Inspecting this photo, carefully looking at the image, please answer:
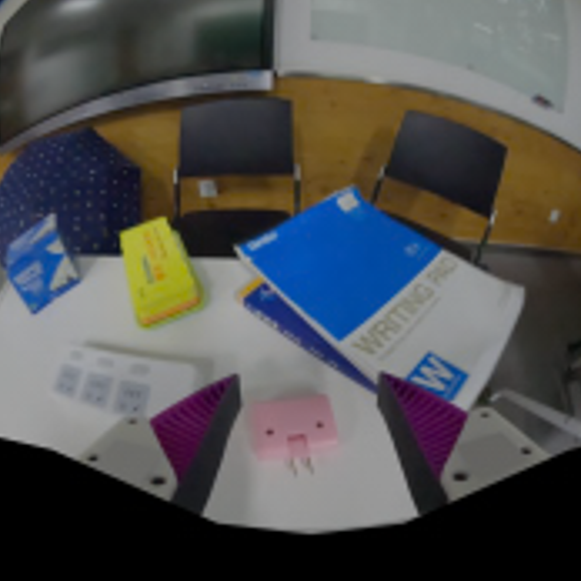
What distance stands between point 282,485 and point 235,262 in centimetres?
28.1

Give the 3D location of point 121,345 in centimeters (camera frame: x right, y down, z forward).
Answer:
(-19.3, 6.5, 28.8)

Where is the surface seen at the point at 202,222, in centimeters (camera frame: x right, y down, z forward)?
(-32.5, -24.4, 101.2)

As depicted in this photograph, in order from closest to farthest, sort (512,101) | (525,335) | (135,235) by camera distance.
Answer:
(135,235)
(512,101)
(525,335)

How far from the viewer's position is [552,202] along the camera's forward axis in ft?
4.316

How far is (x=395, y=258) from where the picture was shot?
1.156ft

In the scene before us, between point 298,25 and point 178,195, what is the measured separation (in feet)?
2.820

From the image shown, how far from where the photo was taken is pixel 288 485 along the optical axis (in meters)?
0.201

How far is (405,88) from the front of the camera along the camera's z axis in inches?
37.90

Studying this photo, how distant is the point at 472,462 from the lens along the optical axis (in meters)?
0.067

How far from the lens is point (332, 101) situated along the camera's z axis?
1041 millimetres

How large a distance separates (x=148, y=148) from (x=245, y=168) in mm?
630

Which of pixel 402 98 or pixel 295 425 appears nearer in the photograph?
pixel 295 425

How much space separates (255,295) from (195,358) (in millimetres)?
96

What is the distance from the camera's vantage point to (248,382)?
27.0 cm

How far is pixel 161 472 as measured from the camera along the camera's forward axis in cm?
7.4

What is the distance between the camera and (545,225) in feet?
4.818

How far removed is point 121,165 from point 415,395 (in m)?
1.277

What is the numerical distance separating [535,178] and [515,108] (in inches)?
20.68

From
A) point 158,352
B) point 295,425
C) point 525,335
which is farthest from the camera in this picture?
point 525,335

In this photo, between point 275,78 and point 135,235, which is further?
point 275,78

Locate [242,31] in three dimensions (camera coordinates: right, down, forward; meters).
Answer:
(-0.205, -0.947, 0.743)

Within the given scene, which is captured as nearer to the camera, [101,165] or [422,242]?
[422,242]
